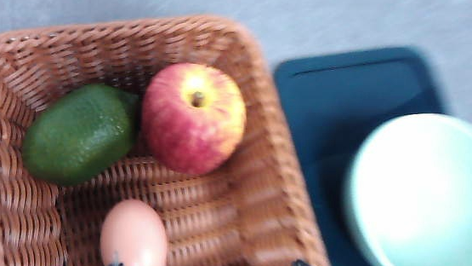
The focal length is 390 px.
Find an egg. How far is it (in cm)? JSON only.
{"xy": [133, 239], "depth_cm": 24.4}
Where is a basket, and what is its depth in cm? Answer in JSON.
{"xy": [238, 221], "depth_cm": 29.7}
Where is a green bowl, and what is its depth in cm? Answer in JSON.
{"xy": [408, 182], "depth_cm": 33.4}
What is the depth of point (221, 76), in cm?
25.2
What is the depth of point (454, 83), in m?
0.378
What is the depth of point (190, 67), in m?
0.250
